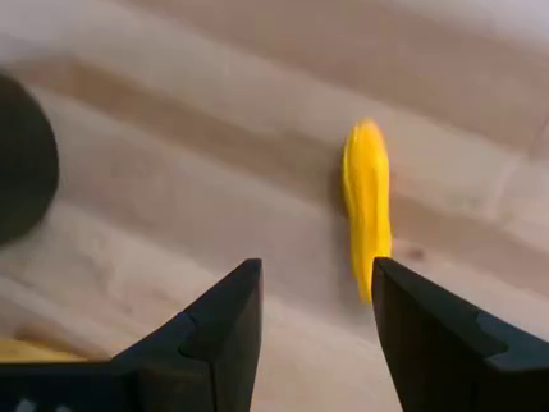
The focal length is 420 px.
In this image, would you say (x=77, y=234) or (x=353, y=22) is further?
(x=77, y=234)

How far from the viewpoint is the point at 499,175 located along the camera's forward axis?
14.7 cm

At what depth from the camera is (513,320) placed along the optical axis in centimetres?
15.5

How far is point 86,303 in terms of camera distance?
19.2 cm

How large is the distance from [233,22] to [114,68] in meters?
0.054

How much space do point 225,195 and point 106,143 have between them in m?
0.056

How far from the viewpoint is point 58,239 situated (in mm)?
190

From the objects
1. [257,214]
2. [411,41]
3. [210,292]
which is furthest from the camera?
[257,214]

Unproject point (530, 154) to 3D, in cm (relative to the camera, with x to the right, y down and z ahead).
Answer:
(9.1, -1.8, 14.4)

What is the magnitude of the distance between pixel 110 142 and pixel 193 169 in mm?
39

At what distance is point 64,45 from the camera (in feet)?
0.573

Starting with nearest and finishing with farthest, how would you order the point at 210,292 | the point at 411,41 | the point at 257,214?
the point at 210,292 → the point at 411,41 → the point at 257,214

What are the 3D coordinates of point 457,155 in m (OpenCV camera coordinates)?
(0.067, -0.018, 0.149)

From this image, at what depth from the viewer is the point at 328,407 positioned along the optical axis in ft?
0.579

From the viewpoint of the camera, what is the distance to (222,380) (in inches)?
2.55

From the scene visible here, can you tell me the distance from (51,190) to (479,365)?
180 millimetres

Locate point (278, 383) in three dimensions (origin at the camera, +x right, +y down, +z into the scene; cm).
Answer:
(0.2, 7.7, 17.9)

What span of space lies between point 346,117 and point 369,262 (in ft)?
0.181

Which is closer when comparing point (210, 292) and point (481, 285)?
point (210, 292)

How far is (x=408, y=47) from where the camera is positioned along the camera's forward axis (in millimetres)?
147

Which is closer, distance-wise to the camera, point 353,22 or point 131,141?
point 353,22

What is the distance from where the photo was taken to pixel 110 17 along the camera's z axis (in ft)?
0.553
